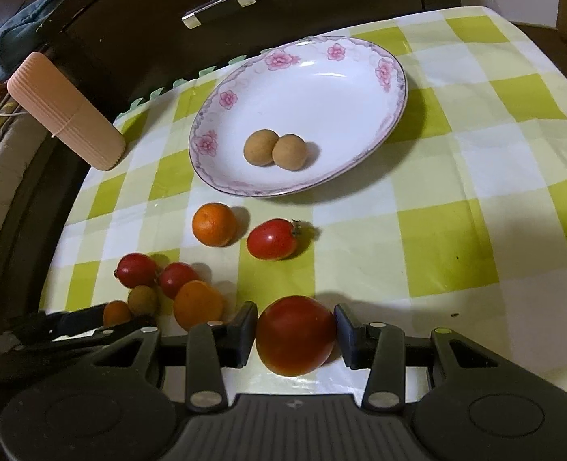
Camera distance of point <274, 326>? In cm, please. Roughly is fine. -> Roughly 13 centimetres.
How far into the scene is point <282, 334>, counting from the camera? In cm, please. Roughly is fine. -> Roughly 12 centimetres.
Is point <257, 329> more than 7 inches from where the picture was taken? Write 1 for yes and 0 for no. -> 0
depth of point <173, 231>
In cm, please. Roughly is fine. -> Roughly 25 centimetres.
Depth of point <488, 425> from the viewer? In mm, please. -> Roughly 39 millimetres.
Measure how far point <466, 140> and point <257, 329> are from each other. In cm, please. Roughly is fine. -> Roughly 19 centimetres.
